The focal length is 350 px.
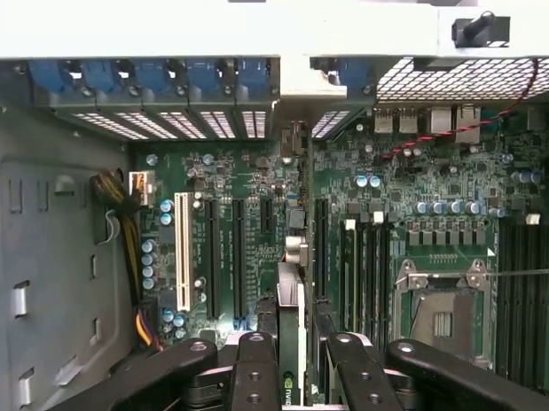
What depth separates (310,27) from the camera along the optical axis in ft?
0.367

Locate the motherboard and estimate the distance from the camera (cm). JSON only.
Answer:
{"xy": [416, 196], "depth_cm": 26.6}

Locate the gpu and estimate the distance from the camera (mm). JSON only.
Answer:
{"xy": [290, 301], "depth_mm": 137}

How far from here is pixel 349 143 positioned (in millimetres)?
263

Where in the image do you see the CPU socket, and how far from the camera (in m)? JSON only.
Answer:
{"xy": [442, 312], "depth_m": 0.268}

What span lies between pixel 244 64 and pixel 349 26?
43mm

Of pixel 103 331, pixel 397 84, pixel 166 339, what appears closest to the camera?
pixel 397 84

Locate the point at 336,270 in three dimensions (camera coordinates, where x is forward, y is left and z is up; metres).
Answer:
(0.265, -0.047, -0.050)

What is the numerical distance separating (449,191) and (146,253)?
0.233 meters

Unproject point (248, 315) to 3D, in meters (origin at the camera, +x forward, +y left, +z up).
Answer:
(0.263, 0.020, -0.084)

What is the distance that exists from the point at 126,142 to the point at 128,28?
0.153 metres

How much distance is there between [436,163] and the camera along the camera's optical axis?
26.6 centimetres

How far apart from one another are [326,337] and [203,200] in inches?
6.57

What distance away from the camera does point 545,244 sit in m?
0.269

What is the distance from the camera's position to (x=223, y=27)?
11.1 cm

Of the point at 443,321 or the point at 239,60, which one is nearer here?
the point at 239,60

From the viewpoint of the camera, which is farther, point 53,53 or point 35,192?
point 35,192

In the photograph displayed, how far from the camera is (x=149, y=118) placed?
179mm

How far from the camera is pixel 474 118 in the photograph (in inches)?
9.27

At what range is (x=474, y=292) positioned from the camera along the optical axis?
0.266 m
